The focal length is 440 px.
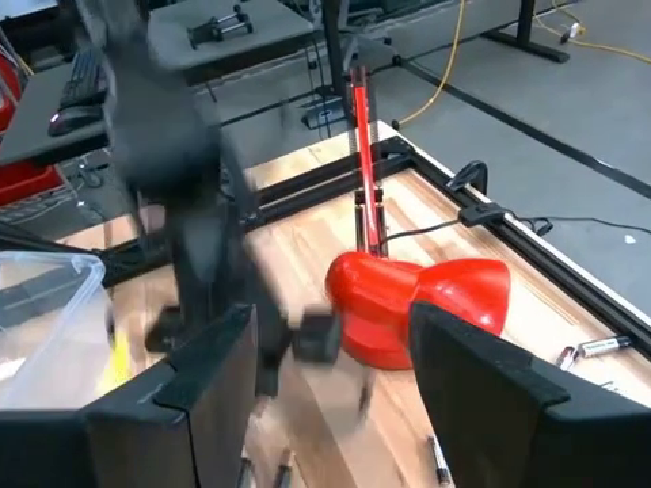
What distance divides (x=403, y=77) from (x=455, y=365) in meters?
3.291

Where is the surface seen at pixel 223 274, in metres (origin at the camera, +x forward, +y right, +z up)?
(0.249, -0.059, -0.017)

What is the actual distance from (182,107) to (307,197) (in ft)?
1.539

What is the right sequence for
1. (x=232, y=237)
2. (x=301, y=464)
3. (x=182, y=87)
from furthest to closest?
1. (x=301, y=464)
2. (x=182, y=87)
3. (x=232, y=237)

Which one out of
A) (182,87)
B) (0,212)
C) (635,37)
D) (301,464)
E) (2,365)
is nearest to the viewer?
(182,87)

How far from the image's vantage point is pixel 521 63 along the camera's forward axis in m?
3.011

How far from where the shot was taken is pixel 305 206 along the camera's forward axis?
0.737 meters

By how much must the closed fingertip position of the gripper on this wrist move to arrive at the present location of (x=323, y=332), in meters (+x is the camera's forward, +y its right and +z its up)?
(0.236, -0.006, -0.050)

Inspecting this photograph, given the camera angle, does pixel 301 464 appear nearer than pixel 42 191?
Yes

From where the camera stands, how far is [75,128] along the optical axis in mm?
973

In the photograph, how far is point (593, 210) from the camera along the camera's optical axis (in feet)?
6.176

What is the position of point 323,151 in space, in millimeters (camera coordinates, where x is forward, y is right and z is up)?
(866, -6, 182)

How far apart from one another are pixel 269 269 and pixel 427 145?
1.995 m

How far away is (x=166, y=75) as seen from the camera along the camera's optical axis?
0.295 metres

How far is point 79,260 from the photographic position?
0.486m

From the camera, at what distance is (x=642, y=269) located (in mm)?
1630

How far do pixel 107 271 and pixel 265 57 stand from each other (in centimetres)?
63.7

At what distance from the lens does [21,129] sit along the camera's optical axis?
1.037 metres

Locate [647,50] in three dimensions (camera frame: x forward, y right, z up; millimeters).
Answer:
(2843, 1984, 1197)

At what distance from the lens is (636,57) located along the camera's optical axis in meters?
2.813

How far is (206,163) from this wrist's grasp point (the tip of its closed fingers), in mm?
208

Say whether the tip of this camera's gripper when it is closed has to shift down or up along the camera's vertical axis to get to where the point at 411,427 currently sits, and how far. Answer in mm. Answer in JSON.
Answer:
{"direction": "down", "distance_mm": 165}

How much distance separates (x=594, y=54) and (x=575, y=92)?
0.561 metres

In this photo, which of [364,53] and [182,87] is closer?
[182,87]

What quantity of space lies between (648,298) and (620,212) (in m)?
0.466

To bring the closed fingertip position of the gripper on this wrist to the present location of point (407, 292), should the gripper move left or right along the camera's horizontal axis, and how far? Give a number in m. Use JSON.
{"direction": "right", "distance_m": 0.062}

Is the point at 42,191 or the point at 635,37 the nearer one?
the point at 42,191
